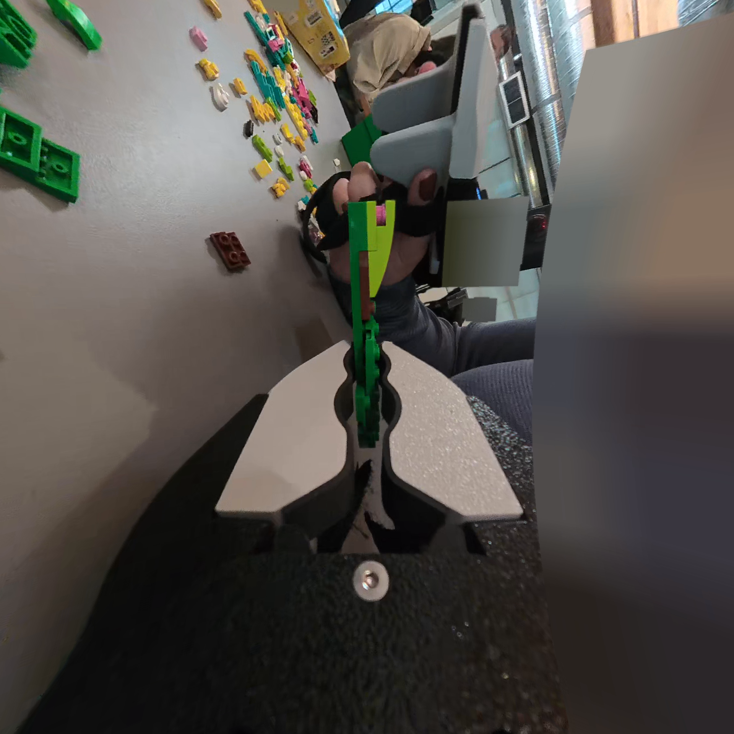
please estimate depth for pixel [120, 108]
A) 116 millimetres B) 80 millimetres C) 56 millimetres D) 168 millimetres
A) 116 millimetres
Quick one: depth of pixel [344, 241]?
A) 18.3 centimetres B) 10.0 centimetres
A) 18.3 centimetres
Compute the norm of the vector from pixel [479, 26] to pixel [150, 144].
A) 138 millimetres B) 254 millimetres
A) 138 millimetres
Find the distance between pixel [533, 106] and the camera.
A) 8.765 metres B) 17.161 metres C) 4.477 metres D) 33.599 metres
C) 4.477 metres
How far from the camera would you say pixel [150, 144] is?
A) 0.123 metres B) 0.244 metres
A) 0.123 metres
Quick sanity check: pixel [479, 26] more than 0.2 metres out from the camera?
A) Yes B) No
B) No
